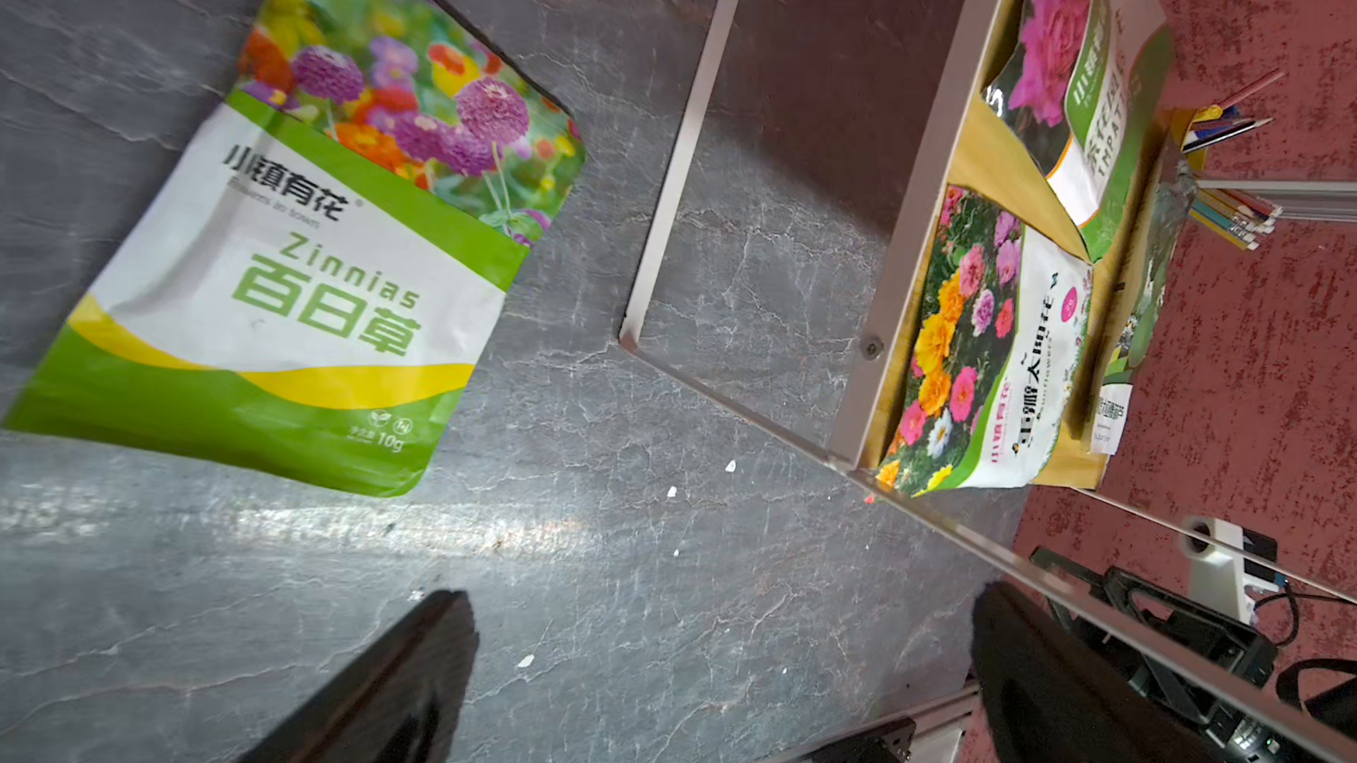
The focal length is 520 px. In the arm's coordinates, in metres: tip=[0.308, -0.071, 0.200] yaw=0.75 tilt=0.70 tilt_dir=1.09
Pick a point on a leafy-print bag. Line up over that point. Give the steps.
Leafy-print bag: pixel (273, 336)
Where the gripper would land: (466, 352)
Gap right in the image: about -0.063 m
Gap up in the image: about 0.019 m
Image right, in the arm's axes = (cos(yaw), sin(yaw)) = (cos(0.75), sin(0.75)) = (0.732, 0.682)
Image up, in the arm's axes = (-sin(yaw), cos(yaw)) = (-0.682, 0.732)
Move = gap right * image right + gap up * image up = -0.063 * (0.732, 0.682) + 0.019 * (-0.682, 0.732) = (-0.059, -0.029) m
Goal = tip + move = (0.308, -0.071) + (-0.059, -0.029) = (0.249, -0.100) m
Length of the move = sqrt((-0.059)^2 + (-0.029)^2) = 0.066 m
Lined up before moving (within 0.02 m)? 0.066 >= 0.02, so no
